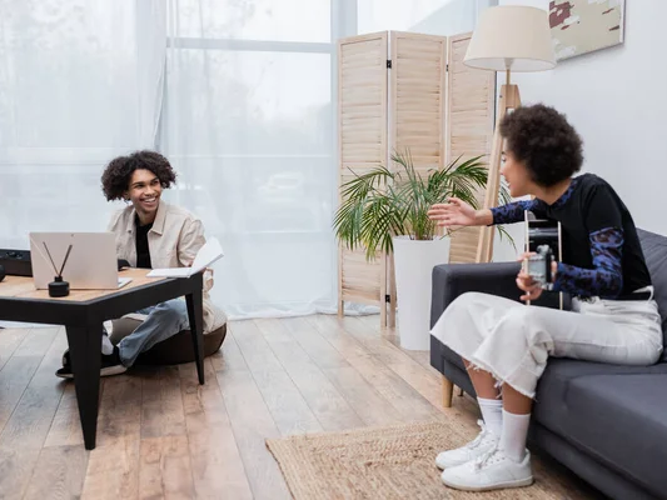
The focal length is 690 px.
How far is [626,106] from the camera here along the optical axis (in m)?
3.00

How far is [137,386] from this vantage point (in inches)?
117

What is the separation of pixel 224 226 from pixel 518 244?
5.79 feet

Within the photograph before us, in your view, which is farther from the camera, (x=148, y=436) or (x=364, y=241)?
(x=364, y=241)

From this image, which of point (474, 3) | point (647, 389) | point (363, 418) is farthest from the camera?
point (474, 3)

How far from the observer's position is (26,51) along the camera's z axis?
3824 millimetres

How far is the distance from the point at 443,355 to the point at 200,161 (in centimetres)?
217

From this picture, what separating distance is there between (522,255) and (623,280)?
357 mm

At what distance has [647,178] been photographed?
9.46ft

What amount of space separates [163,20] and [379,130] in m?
1.40

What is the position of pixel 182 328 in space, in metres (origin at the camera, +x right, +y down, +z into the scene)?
(-0.70, 0.36, 3.16)

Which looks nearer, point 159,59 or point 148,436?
point 148,436

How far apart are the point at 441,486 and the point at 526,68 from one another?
2.08m

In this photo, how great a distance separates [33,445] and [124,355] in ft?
2.58

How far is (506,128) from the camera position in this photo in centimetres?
207

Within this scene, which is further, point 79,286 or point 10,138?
point 10,138

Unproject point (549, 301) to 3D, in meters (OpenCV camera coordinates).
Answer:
(0.80, 0.19, 2.54)

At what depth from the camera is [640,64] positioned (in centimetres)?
290

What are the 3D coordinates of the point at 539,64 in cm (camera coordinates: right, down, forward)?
(97, -87, 323)

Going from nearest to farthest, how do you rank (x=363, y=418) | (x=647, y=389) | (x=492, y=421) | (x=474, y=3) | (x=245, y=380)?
(x=647, y=389) < (x=492, y=421) < (x=363, y=418) < (x=245, y=380) < (x=474, y=3)

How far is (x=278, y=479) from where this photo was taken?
2070 millimetres

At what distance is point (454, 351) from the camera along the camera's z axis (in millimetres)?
2269

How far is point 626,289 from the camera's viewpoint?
80.0 inches
